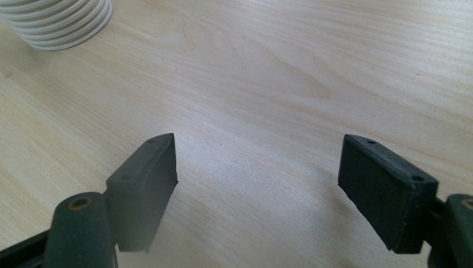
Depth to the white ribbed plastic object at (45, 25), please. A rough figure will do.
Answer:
about 16 centimetres
